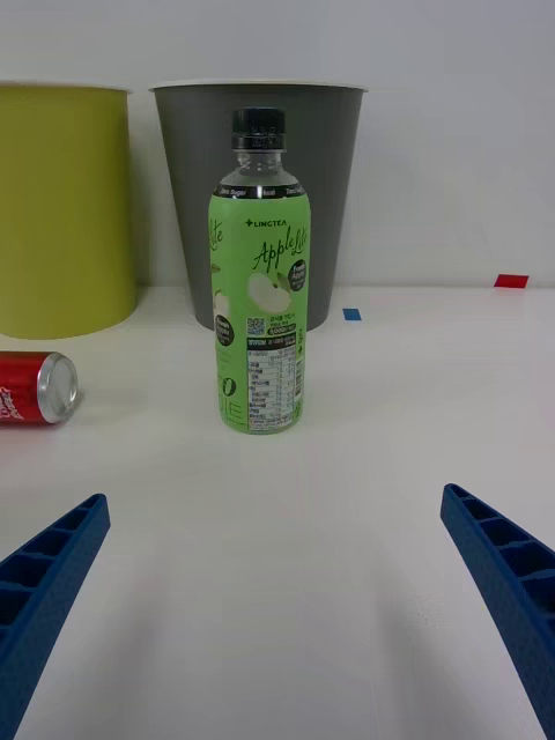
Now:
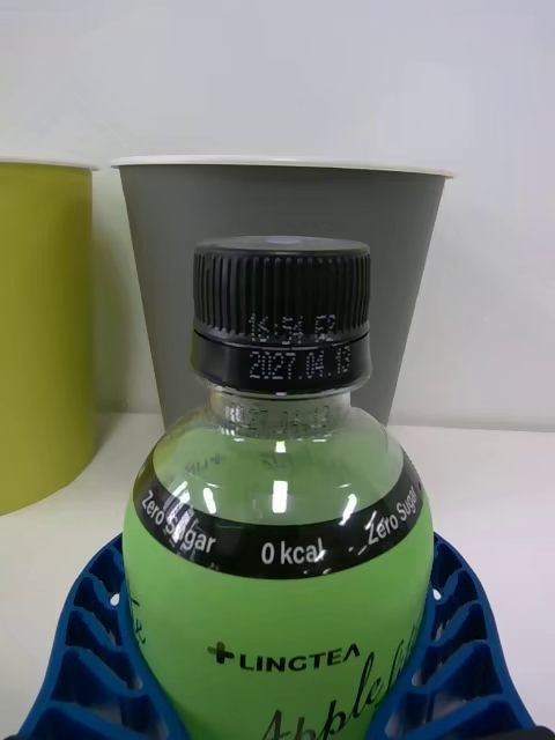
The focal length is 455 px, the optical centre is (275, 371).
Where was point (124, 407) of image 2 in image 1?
[149, 283]
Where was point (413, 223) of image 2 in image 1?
[343, 121]
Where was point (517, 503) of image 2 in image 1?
[427, 325]
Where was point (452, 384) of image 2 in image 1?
[391, 256]
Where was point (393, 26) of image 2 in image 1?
out of view
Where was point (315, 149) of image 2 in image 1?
[284, 76]
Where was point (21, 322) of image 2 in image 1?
[95, 197]
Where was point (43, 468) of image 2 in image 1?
[107, 306]
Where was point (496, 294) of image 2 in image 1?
[419, 185]
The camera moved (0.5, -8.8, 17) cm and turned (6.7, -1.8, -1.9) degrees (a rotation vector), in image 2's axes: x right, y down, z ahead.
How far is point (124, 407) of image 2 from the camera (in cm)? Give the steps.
Match in image 1: (149, 283)
Lens distortion: small
Corrected for the turn = (149, 283) rotated by (-6.7, 1.8, 1.9) degrees = (168, 334)
Shift in y = 334 - 407 = -73 px
Pixels from centre = 334 - 371 = -37 px
Depth = (focal length * move down - pixels from centre * move ahead) / shift = (455 * (-8.8) - (-37) * 17) / (-73) = (-4004 - (-629)) / (-73) = -3375 / (-73) = 46.2 cm
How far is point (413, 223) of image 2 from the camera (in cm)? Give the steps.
Match in image 1: (343, 121)
Lens distortion: small
Corrected for the turn = (343, 121) rotated by (-6.7, 1.8, 1.9) degrees = (361, 188)
Shift in x = 361 - 413 = -52 px
Pixels from centre = 361 - 275 = 86 px
Depth = (focal length * move right - pixels from centre * move ahead) / shift = (455 * 0.5 - 86 * 17) / (-52) = (227.5 - 1462) / (-52) = -1234.5 / (-52) = 23.7 cm
